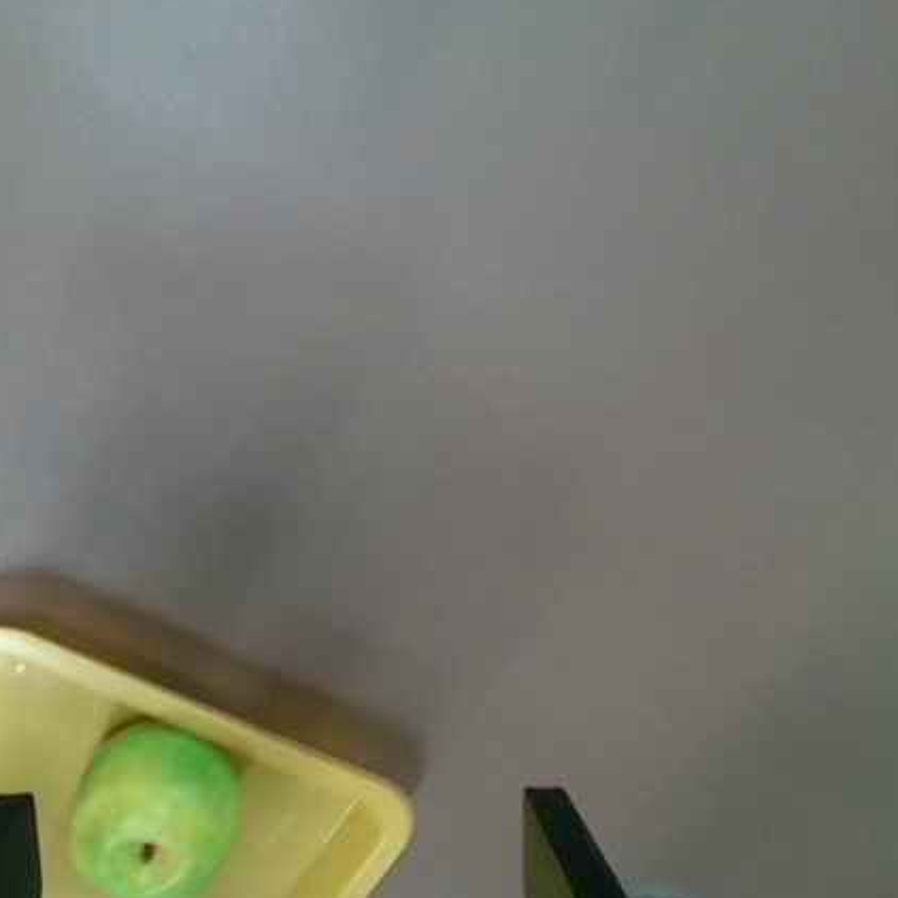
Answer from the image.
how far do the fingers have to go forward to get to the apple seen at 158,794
Approx. 196 millimetres.

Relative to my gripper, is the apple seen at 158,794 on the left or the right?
Left.

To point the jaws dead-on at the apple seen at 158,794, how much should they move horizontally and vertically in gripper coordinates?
Left: 67 millimetres / down: 93 millimetres.

